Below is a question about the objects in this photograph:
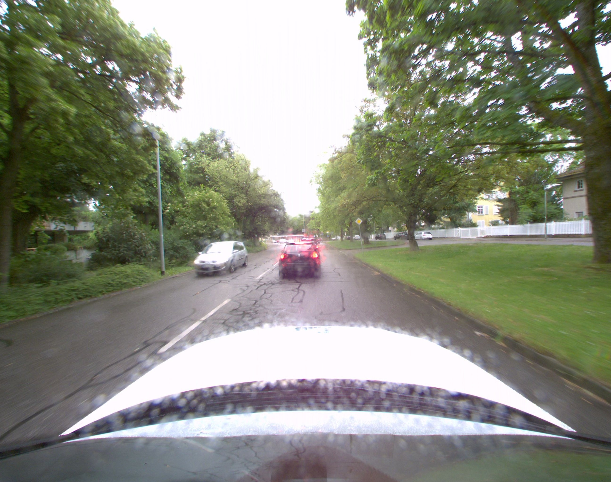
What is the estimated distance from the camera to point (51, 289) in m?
6.37

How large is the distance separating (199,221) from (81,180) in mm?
7024

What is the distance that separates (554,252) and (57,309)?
725 inches

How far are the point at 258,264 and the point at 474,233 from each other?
1334 inches

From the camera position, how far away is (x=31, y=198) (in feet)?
22.8

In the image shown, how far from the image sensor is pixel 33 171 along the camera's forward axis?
7711 mm

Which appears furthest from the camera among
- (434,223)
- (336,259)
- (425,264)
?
(434,223)

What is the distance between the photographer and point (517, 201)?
25820mm

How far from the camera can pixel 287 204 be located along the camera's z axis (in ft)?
133

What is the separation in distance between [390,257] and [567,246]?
8.67 metres

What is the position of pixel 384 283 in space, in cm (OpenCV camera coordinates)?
(261, 152, 804)

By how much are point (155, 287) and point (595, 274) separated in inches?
531

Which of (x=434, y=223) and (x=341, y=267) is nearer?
(x=341, y=267)

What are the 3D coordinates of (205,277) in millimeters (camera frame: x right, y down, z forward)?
(-4784, 1722, 10519)

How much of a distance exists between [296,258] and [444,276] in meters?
5.22

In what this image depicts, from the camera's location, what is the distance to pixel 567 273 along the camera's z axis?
20.3ft

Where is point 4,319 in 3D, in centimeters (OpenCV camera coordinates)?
(-684, 177, 512)

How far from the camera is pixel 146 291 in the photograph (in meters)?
7.88

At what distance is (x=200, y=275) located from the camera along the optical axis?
37.1 ft

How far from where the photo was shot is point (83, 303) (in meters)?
6.84

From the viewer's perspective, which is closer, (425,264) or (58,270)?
(58,270)

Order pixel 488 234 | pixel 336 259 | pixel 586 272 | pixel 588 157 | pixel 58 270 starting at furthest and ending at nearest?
pixel 488 234 > pixel 336 259 > pixel 58 270 > pixel 588 157 > pixel 586 272

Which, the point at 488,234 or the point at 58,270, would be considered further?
the point at 488,234
